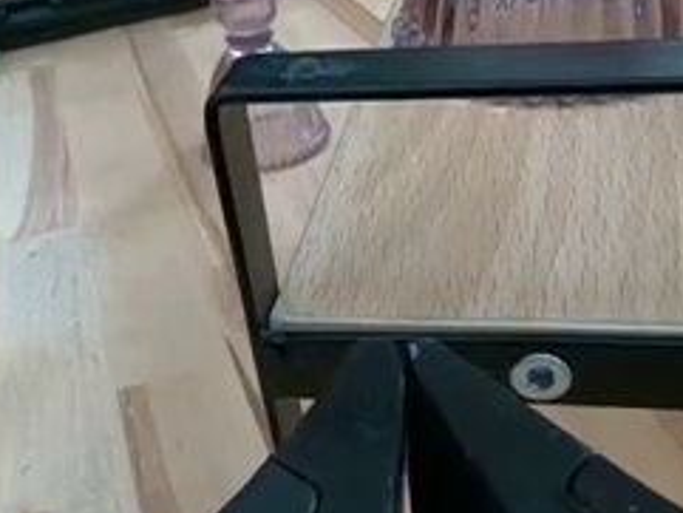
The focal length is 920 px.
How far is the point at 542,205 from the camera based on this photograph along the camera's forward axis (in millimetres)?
134

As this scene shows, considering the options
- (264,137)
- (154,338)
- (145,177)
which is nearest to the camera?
(264,137)

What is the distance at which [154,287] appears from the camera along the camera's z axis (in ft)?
1.28

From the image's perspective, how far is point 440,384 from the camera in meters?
0.09

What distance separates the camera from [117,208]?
453 mm

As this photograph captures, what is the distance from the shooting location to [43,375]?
349mm

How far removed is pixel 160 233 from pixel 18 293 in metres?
0.07

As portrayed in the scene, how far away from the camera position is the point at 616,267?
121mm

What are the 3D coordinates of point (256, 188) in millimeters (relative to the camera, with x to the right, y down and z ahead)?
(-10, -8, 109)

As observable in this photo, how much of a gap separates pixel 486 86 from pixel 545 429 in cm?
3.5

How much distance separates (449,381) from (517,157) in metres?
0.06

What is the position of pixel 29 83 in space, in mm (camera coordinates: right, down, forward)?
(-211, -117, 613)

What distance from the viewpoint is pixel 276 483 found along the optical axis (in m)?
0.07

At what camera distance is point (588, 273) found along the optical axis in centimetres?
12.0

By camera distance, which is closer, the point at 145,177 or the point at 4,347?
the point at 4,347

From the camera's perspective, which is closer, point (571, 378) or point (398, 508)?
point (398, 508)

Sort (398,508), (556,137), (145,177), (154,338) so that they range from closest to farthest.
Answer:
(398,508), (556,137), (154,338), (145,177)

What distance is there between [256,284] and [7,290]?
0.32 m

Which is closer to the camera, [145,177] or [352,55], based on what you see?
[352,55]

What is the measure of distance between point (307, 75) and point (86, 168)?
0.42 metres

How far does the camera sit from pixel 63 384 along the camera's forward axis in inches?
13.51

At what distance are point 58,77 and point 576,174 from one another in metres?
0.54

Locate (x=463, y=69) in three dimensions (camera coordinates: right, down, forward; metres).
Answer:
(0.013, -0.020, 0.097)
